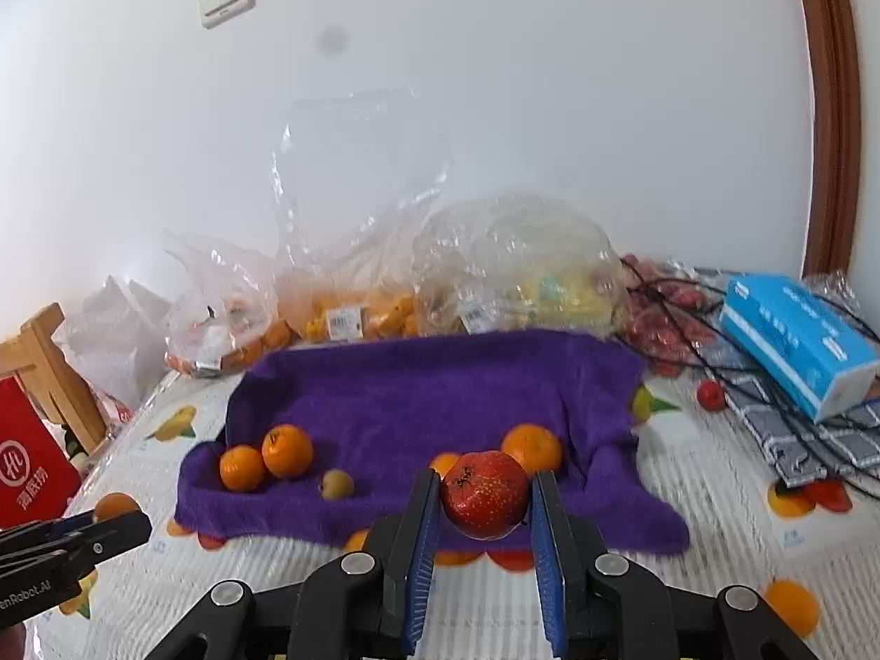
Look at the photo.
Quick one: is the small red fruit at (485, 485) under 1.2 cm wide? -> No.
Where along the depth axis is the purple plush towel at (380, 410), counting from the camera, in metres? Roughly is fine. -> ~0.39 m.
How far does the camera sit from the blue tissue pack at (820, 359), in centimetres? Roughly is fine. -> ~27 cm.
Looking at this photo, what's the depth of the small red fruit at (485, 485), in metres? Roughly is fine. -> ~0.11 m.
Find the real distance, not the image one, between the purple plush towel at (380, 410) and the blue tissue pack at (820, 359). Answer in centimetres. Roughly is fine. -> ~39 cm.
